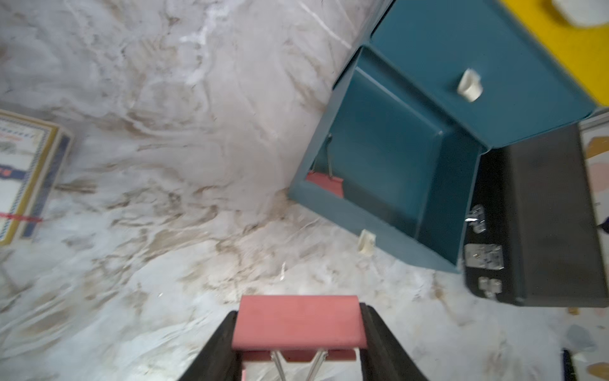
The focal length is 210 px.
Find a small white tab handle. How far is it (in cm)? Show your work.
Location: (470, 86)
Edge pixels: (461, 78), (481, 93)
Size in the image = √((481 - 461)² + (93 - 78)²) = 25 px
Actual size ≈ 2.1 cm
Depth = focal length · actual size / size in the image = 210 · 2.1 / 25 = 17.6 cm
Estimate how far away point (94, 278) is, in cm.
17.2
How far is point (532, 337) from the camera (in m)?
0.316
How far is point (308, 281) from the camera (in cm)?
22.6
